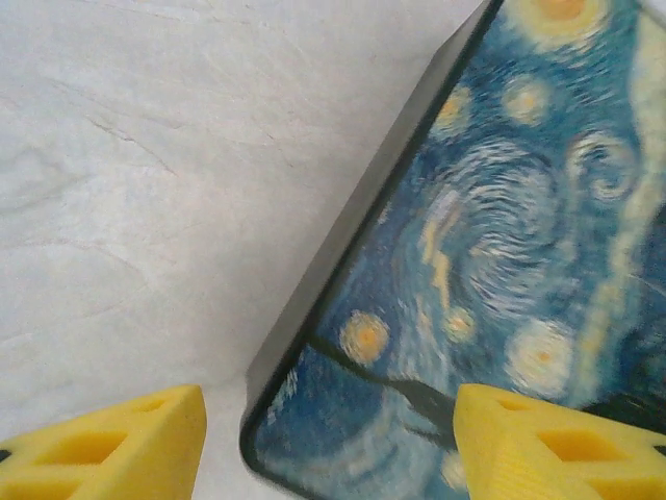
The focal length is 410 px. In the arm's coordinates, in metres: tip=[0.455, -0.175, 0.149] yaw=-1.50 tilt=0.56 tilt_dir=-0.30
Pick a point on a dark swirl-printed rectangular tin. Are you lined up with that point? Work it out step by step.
Dark swirl-printed rectangular tin: at (493, 252)
Going straight down, the gripper lands at: (298, 363)
Gap right in the image ≈ 0.075 m
Gap up in the image ≈ 0.038 m
Image right, in the arm's axes = (cos(yaw), sin(yaw)) = (cos(-1.50), sin(-1.50)) = (0.071, -0.997)
Image up, in the arm's axes = (-sin(yaw), cos(yaw)) = (0.997, 0.071)
Move = gap right × image right + gap up × image up = 0.075 × (0.071, -0.997) + 0.038 × (0.997, 0.071) = (0.043, -0.072) m
New position = tip + move = (0.455, -0.175) + (0.043, -0.072) = (0.498, -0.247) m
Distance to move = √(0.043² + (-0.072)²) = 0.084 m
Lined up (within 0.02 m)? 0.084 ≥ 0.02, so no
